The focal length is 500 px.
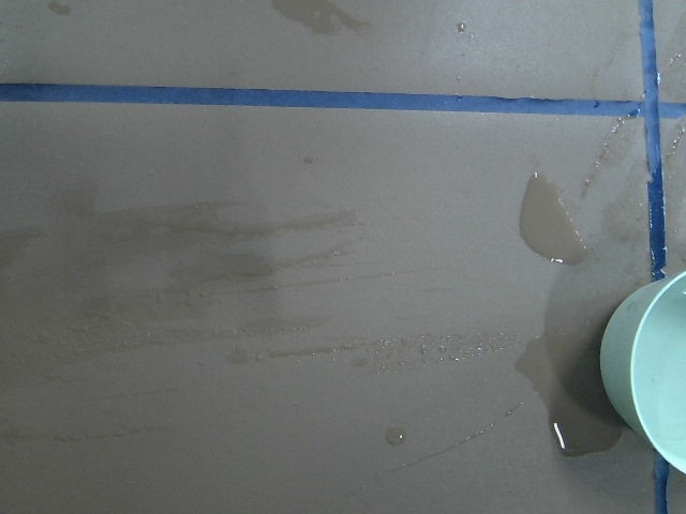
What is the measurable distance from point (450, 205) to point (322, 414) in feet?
0.476

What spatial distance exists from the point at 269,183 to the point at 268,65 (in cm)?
6.9

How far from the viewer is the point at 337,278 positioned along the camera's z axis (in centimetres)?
29.1

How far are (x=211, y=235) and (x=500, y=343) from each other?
18.2cm

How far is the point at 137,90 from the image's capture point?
28.3cm

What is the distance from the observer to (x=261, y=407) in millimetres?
284

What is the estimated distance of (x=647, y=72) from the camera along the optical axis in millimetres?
317

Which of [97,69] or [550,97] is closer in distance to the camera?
[97,69]

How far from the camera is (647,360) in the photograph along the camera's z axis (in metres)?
0.307

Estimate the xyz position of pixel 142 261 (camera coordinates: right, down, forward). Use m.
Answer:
(-0.113, 0.001, 0.280)

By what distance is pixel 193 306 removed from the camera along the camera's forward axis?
28.2cm

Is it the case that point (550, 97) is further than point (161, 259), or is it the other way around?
point (550, 97)

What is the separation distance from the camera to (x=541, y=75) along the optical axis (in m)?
0.309

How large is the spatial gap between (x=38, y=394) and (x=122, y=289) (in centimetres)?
7.2

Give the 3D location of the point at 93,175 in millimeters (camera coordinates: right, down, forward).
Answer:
(-140, -48, 279)

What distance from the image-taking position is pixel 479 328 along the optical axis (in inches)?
11.78

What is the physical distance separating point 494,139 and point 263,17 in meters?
0.156

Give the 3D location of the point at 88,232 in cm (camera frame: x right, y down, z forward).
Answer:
(-14.2, -1.5, 27.7)

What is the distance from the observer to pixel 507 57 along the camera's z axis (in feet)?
1.008

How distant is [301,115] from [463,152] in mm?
100

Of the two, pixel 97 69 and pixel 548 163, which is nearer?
pixel 97 69
